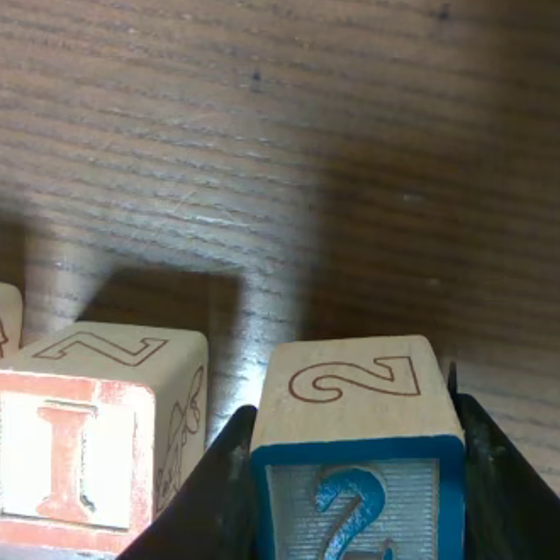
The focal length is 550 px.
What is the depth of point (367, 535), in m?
0.077
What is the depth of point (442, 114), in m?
0.108
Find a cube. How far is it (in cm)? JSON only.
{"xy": [358, 448], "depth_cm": 7.4}
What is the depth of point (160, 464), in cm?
9.1
